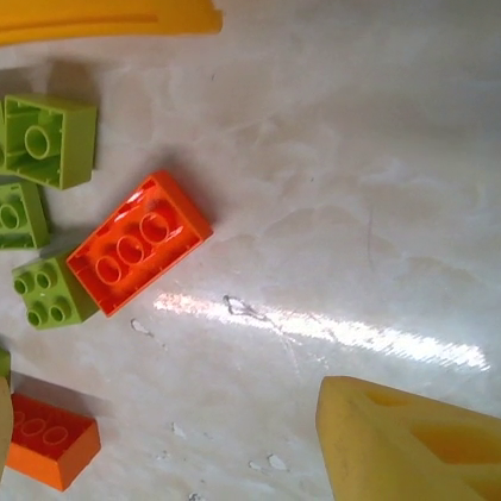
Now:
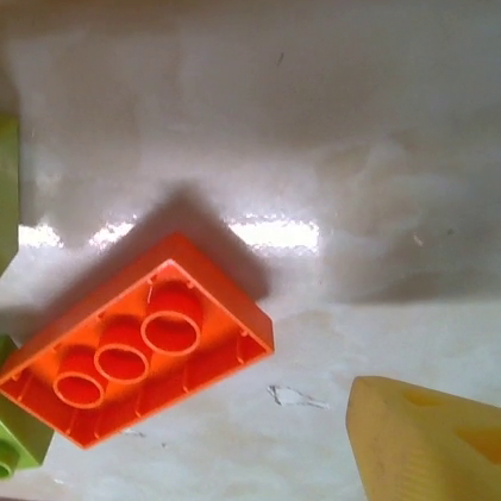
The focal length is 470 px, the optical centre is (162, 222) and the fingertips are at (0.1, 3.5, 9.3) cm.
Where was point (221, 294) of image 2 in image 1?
[178, 202]
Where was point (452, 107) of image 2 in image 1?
[297, 103]
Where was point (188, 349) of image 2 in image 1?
[163, 241]
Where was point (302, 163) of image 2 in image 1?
[227, 135]
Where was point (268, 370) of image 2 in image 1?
[223, 281]
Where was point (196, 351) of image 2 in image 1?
[173, 251]
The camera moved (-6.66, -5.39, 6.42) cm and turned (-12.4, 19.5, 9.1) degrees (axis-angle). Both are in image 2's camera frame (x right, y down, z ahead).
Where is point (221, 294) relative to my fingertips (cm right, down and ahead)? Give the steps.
Match in image 1: (178, 202)
Lens distortion: small
With the camera's turn undone = (178, 202) rotated by (12.4, -19.5, -9.1) degrees = (-1, 104)
Shift in x = -1 - 221 = -222 px
Pixels from centre = -1 - 162 = -163 px
Depth = (focal length · move right - pixels from centre · move ahead) / shift = (470 · (-6.66) - (-163) · 6.42) / (-222) = (-3130.2 - (-1046.46)) / (-222) = -2083.74 / (-222) = 9.4 cm
Right of the camera = (x - centre x) · depth / focal length = (221 - 162) · 9.4 / 470 = 1.2 cm
Down from the camera = (y - centre y) · depth / focal length = (294 - 222) · 9.4 / 470 = 1.4 cm
Offset = (right, down, depth) - fingertips = (1.2, 1.4, 9.4) - (0.1, 3.5, 9.3) = (1.1, -2.1, 0.1) cm
Is that point where the fingertips would close? no
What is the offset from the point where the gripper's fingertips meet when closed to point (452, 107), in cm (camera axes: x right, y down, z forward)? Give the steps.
Match in image 1: (297, 103)
Lens distortion: small
With the camera's turn undone = (297, 103) rotated by (12.4, -19.5, -9.1) degrees = (108, -16)
Shift in x = 108 - 452 = -344 px
Pixels from centre = 108 - 162 = -54 px
Depth = (focal length · move right - pixels from centre · move ahead) / shift = (470 · (-6.66) - (-54) · 6.42) / (-344) = (-3130.2 - (-346.68)) / (-344) = -2783.52 / (-344) = 8.1 cm
Right of the camera = (x - centre x) · depth / focal length = (452 - 162) · 8.1 / 470 = 5.0 cm
Down from the camera = (y - centre y) · depth / focal length = (107 - 222) · 8.1 / 470 = -2.0 cm
Offset = (right, down, depth) - fingertips = (5.0, -2.0, 8.1) - (0.1, 3.5, 9.3) = (4.9, -5.5, -1.2) cm
Is that point where the fingertips would close? no
